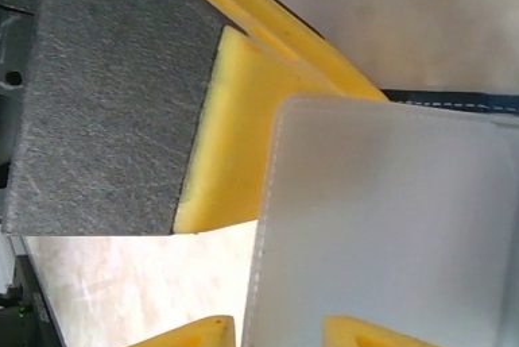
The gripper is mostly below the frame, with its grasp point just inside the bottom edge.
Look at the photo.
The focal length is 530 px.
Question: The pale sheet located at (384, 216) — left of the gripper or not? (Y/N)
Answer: N

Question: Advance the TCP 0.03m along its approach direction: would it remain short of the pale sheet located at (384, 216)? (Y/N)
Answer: N

